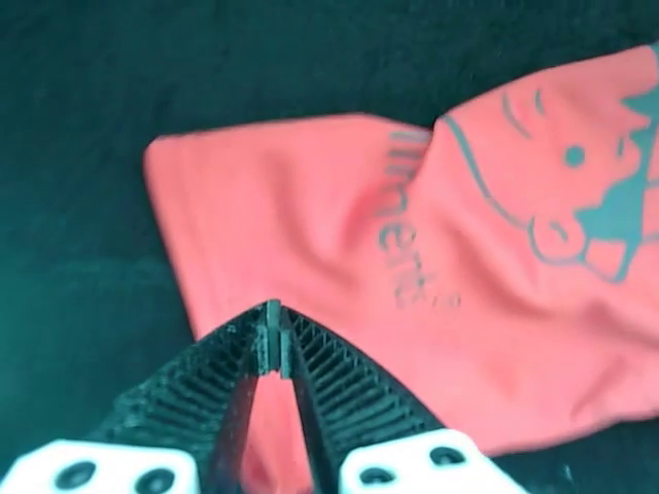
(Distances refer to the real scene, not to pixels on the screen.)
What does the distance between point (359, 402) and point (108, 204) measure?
147mm

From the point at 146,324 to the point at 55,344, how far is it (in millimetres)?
41

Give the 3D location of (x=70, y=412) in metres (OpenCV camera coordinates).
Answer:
(-0.108, 0.075, 0.206)

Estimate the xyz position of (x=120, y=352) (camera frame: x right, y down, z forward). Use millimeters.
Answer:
(-84, 48, 201)

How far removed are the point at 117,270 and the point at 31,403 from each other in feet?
0.243

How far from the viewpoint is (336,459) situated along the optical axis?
0.078 meters

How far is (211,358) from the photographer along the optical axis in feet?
0.329

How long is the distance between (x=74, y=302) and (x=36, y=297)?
0.64 inches

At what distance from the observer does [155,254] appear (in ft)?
0.635

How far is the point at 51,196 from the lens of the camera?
0.633 ft

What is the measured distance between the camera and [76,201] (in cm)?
19.3

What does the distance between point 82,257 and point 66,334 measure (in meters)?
0.035

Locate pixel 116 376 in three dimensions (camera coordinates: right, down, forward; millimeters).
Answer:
(-87, 59, 203)

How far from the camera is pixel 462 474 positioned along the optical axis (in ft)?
0.238

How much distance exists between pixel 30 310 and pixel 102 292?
0.032m

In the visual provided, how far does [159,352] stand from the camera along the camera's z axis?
0.655ft

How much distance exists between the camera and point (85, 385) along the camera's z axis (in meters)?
0.204

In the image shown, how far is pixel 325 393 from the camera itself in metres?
0.092
